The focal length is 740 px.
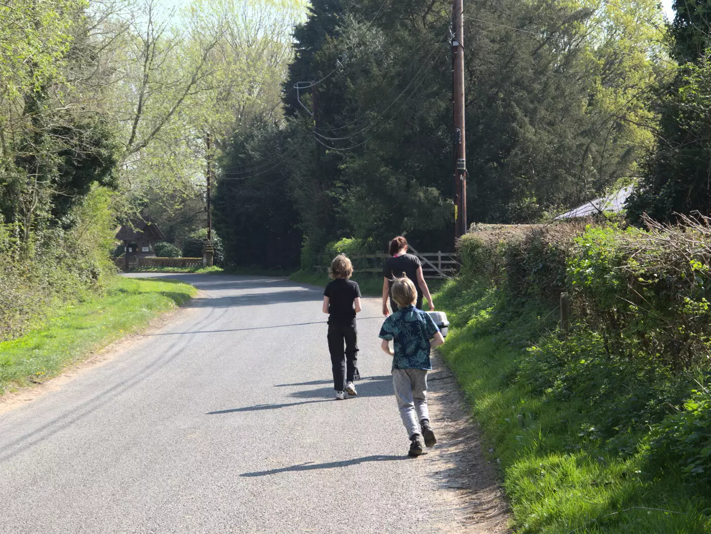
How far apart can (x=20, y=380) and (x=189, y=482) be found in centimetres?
614

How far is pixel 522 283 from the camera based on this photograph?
39.9ft

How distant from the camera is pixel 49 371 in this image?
11.8 meters

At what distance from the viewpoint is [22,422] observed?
8689 millimetres

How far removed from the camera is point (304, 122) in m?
47.6

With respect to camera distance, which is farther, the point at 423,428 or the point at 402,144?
the point at 402,144

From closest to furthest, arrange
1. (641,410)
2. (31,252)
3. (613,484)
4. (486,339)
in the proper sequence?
(613,484) → (641,410) → (486,339) → (31,252)

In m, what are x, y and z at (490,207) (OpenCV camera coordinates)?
(5.67, -2.48, 31.04)

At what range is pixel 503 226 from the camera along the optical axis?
66.7 feet

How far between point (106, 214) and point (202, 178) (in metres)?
23.2

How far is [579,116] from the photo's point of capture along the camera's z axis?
108 feet

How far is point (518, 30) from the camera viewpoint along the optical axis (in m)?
31.3

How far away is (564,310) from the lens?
8.85m

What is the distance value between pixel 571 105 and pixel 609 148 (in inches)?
100

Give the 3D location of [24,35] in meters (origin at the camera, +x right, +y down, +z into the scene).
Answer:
(-6.74, -4.71, 14.89)

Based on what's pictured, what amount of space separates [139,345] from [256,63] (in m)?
46.8

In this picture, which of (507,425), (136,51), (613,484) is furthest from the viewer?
(136,51)

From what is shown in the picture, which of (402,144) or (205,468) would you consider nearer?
(205,468)

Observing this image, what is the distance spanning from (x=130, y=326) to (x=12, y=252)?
13.4ft

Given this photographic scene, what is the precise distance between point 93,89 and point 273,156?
32.0 meters

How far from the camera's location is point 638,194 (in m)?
15.2

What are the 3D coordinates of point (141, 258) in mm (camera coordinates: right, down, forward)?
(-22236, -842, 76322)

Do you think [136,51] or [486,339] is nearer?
[486,339]
